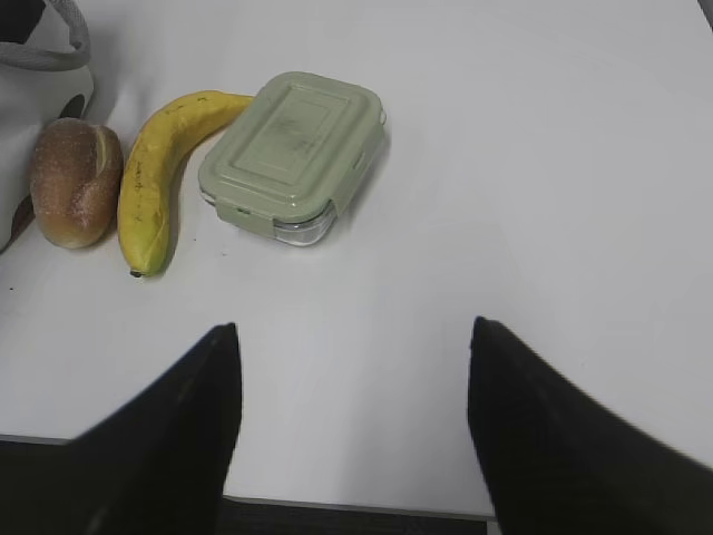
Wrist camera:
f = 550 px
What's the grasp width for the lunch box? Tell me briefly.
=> 10.6 cm
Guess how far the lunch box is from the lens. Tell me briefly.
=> Depth: 39.7 cm.
